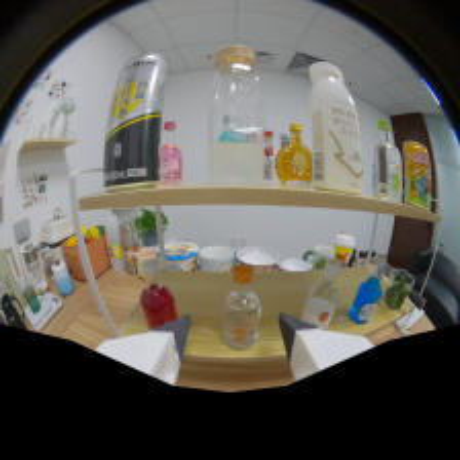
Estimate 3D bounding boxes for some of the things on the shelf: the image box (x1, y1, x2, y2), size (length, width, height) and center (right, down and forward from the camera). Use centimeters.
- clear bottle with orange cap: [222, 265, 261, 349], [3.4, 1.8, 9.8], [1.3, 8.5, 16.2] cm

